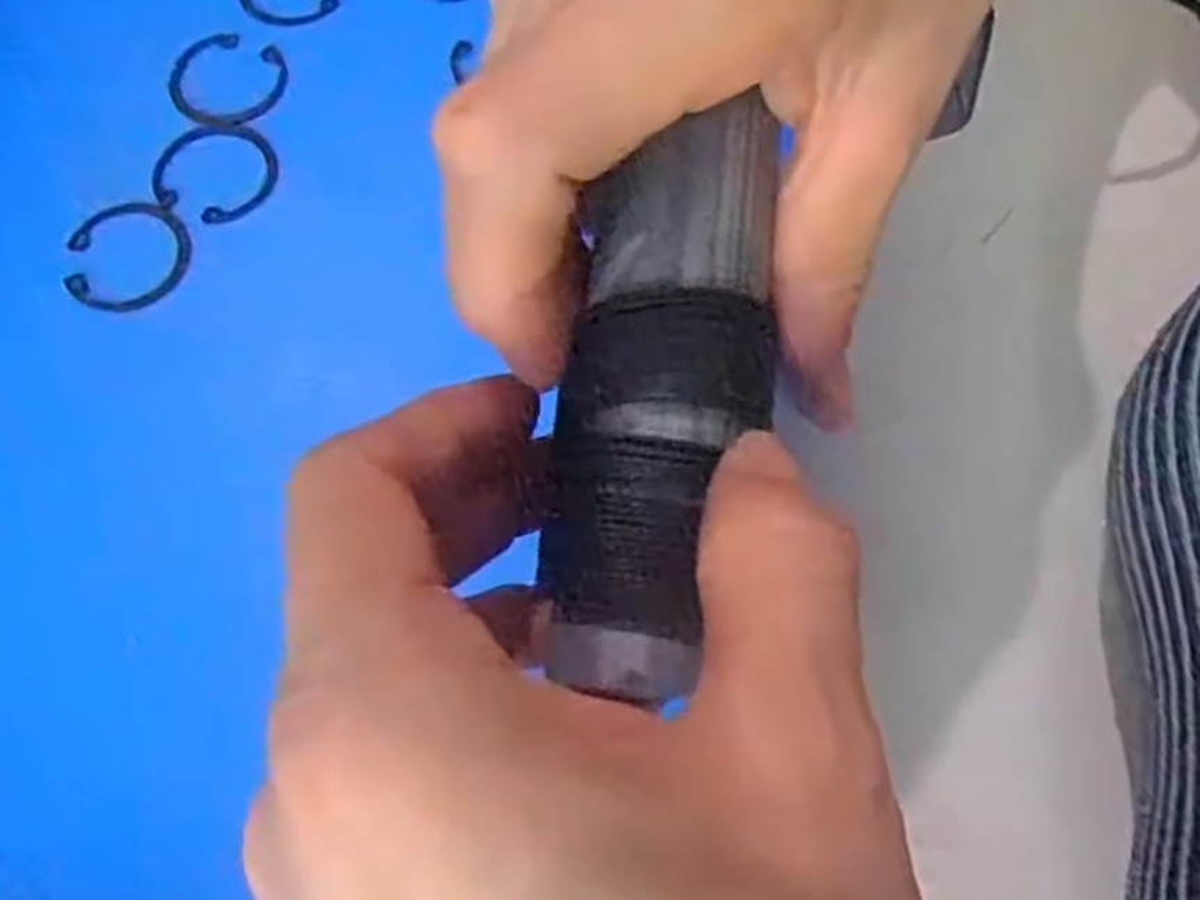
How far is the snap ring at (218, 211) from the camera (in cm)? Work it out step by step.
Endpoints: (152, 173), (279, 173)
Actual size ≈ 3.8 cm
Size in pixels = 279 - 152 = 127 px
Focal length ≈ 1060 px
Depth = focal length × actual size / size in pixels = 1060 × 3.8 / 127 = 31.7 cm
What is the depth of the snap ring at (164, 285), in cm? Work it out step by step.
Endpoints: (66, 246), (192, 246)
Actual size ≈ 3.7 cm
Size in pixels = 192 - 66 = 126 px
Depth = focal length × actual size / size in pixels = 1060 × 3.7 / 126 = 31.1 cm
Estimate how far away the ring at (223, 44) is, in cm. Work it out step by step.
Endpoints: (167, 80), (288, 80)
Actual size ≈ 3.8 cm
Size in pixels = 288 - 167 = 121 px
Depth = focal length × actual size / size in pixels = 1060 × 3.8 / 121 = 33.3 cm
